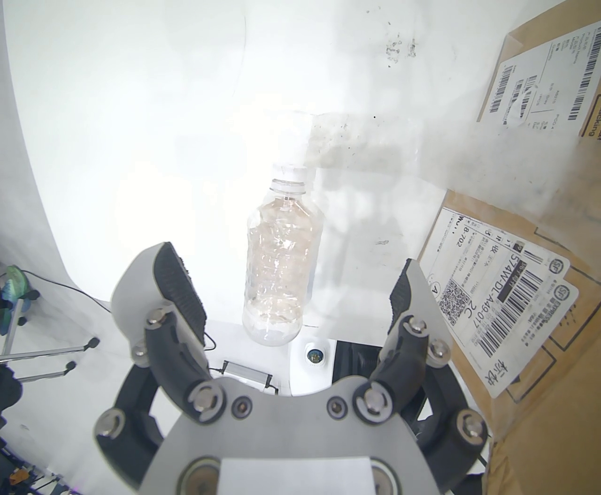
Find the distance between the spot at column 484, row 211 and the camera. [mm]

164 millimetres

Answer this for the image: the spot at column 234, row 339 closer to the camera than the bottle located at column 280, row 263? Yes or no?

no

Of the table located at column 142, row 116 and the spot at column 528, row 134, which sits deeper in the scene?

the table located at column 142, row 116

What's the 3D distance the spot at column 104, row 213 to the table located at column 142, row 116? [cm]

13.0 centimetres

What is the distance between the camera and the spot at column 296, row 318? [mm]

230 millimetres

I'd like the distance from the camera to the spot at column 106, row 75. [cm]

19.9 centimetres

